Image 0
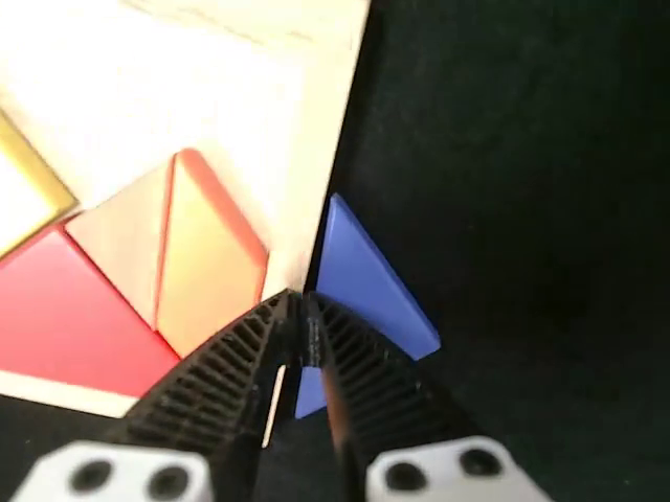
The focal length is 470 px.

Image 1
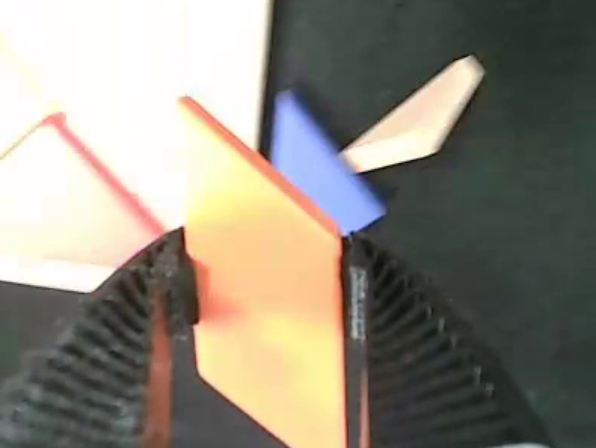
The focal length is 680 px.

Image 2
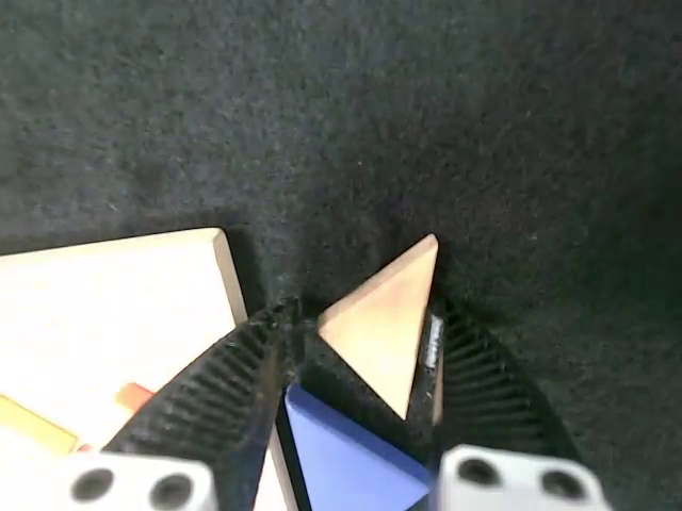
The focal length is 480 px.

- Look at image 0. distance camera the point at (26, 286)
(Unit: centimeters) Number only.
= 12
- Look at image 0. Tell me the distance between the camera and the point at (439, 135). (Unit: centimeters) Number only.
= 11
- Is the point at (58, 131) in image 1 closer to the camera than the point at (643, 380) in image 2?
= no
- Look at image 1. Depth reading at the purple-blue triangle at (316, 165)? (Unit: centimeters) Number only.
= 21
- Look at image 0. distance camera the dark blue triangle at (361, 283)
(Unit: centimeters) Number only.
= 12
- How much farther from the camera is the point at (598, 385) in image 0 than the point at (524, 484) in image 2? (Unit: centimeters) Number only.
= 6
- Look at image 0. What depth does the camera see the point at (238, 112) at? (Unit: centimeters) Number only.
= 11
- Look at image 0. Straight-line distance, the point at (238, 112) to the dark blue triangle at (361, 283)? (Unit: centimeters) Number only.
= 5
